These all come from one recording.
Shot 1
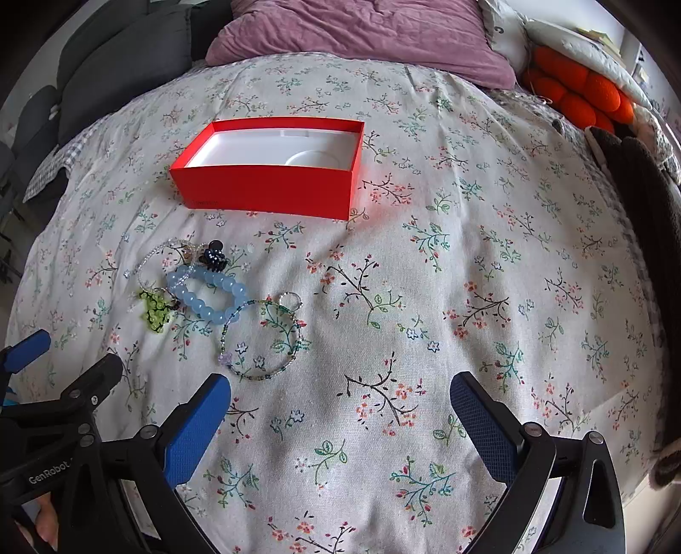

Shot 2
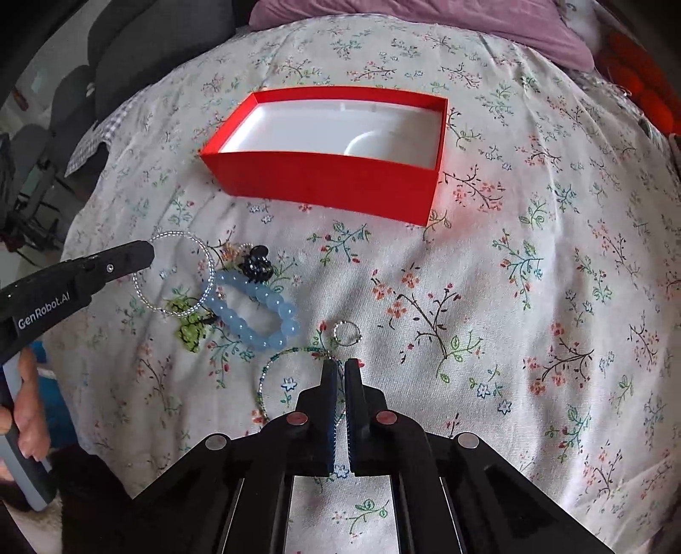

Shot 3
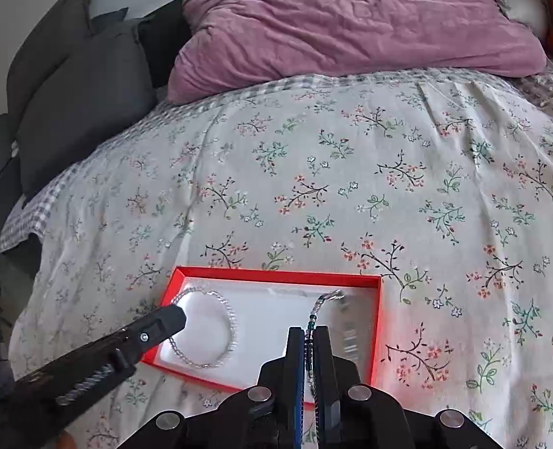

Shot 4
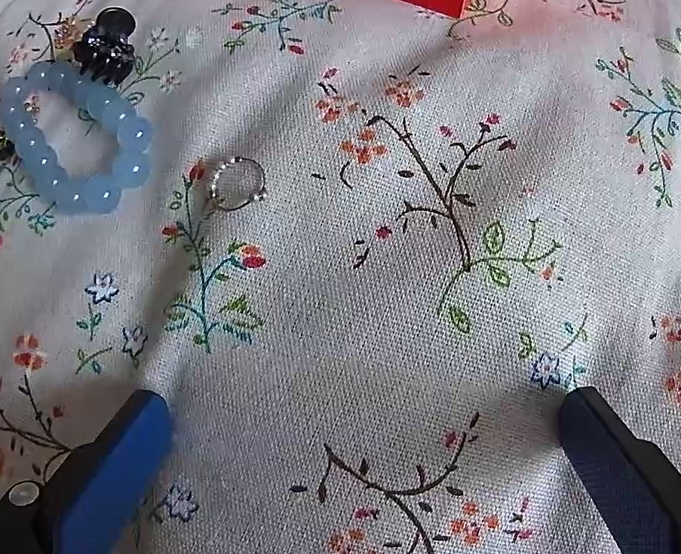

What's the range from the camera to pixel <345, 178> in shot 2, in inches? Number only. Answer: 6.1
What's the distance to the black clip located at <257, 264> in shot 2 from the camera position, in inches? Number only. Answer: 6.9
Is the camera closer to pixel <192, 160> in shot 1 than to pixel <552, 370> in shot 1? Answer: Nope.
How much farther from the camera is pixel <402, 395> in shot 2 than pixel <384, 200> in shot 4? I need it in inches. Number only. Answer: 1.0
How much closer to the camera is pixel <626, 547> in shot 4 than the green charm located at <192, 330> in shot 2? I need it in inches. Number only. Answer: 4.3
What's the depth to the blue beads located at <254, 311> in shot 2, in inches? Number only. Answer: 7.0
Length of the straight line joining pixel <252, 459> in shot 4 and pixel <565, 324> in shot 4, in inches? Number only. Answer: 3.2
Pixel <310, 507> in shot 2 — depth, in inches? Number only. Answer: 4.9
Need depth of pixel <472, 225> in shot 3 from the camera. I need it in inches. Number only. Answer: 9.4
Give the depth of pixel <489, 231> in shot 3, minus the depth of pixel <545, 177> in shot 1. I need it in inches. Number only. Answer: -1.8
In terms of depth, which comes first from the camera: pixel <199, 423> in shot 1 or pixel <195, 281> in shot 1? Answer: pixel <199, 423> in shot 1
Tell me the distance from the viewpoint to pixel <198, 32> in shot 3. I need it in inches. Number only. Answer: 22.1
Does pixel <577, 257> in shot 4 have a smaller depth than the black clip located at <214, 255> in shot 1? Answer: Yep.
